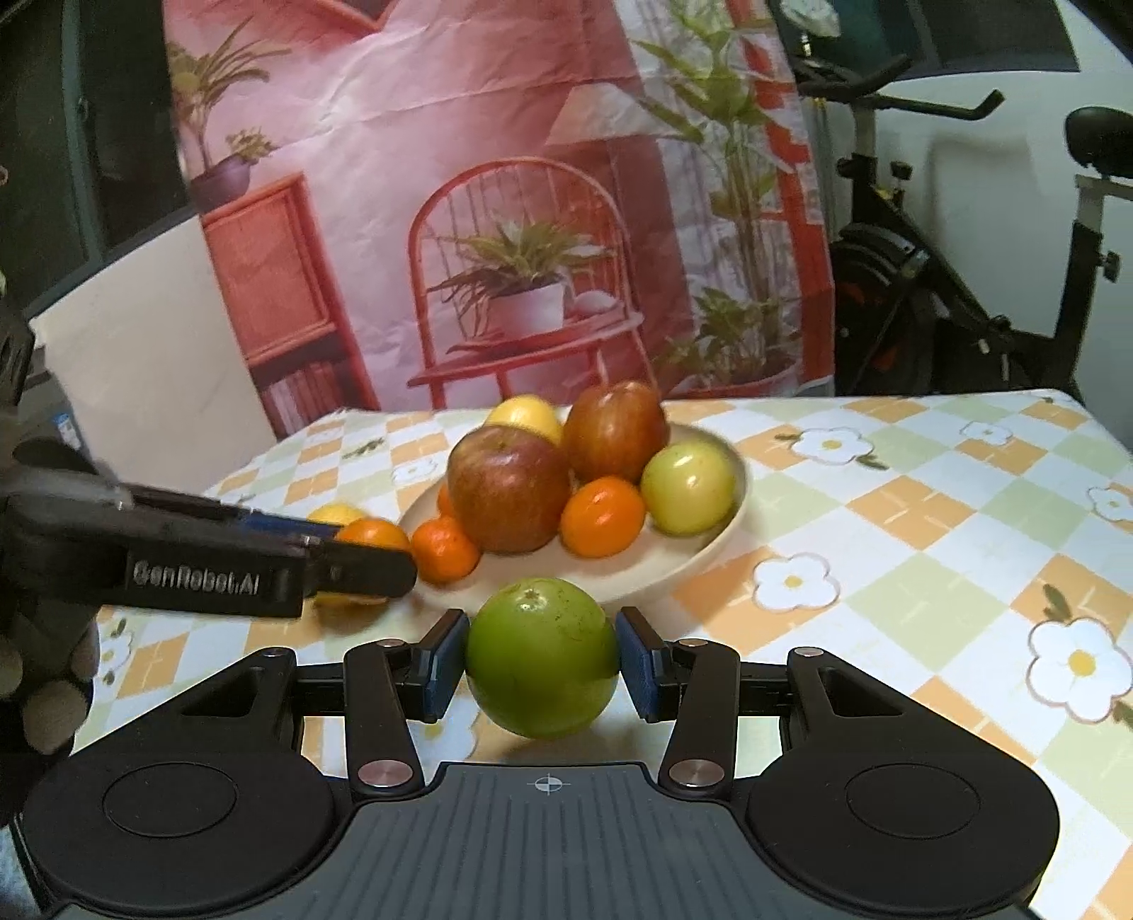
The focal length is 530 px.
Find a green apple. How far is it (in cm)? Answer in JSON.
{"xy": [540, 659], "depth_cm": 12.1}
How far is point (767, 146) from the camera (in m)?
0.88
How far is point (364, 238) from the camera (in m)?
0.80
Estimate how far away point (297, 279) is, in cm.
79.5
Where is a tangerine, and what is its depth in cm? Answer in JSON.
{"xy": [603, 515], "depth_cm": 24.9}
